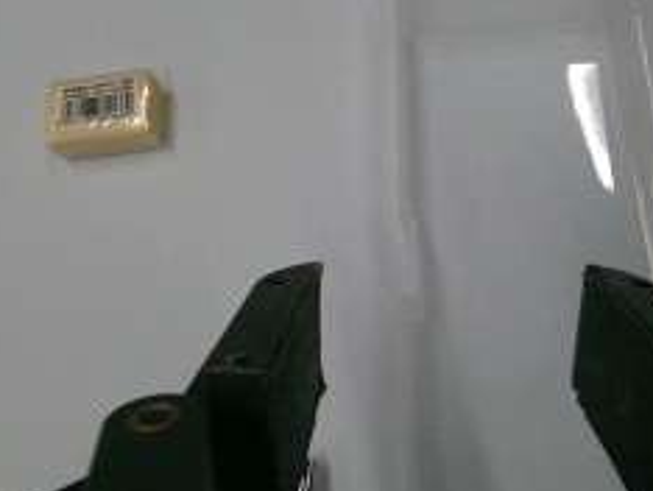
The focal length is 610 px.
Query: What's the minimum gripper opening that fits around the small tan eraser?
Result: 2.4 cm
